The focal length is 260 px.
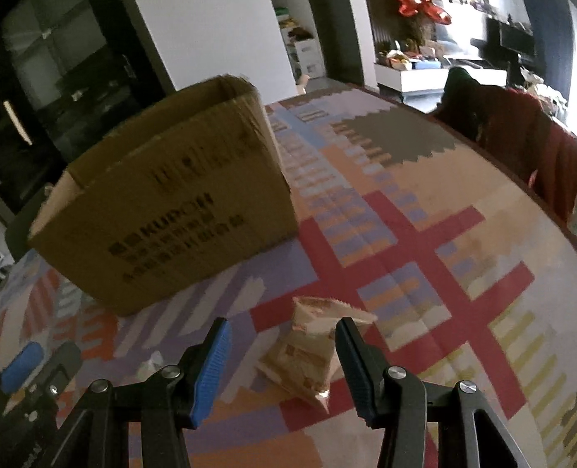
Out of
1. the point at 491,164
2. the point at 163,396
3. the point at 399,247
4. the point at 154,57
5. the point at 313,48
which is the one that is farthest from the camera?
the point at 313,48

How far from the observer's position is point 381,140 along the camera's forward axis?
1.155ft

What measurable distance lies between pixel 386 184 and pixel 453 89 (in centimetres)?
38.5

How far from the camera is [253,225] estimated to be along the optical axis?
0.747 ft

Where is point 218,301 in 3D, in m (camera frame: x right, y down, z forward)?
(-0.067, 0.064, 0.232)

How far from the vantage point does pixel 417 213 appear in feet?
0.808

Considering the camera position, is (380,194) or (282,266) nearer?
(282,266)

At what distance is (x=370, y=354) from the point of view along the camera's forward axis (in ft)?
0.274

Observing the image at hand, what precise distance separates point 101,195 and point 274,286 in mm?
167

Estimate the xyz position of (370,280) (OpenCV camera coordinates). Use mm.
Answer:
(71, 39, 211)

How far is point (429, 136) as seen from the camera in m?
0.337

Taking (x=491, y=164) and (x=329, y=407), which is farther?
(x=491, y=164)

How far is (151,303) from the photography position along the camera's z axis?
243 millimetres

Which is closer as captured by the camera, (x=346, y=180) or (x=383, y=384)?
(x=383, y=384)

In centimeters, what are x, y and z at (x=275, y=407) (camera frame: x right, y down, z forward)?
(-0.9, 12.8, 15.7)

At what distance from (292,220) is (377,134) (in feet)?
0.773

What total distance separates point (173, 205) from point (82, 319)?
10.07 inches

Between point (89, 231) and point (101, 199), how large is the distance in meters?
0.034

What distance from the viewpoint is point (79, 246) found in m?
0.161

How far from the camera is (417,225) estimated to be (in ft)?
0.776

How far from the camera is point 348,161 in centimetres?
33.1

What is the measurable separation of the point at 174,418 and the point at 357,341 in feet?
0.236

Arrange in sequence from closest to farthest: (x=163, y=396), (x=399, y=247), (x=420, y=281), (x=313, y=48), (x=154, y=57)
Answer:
(x=163, y=396) → (x=420, y=281) → (x=399, y=247) → (x=154, y=57) → (x=313, y=48)
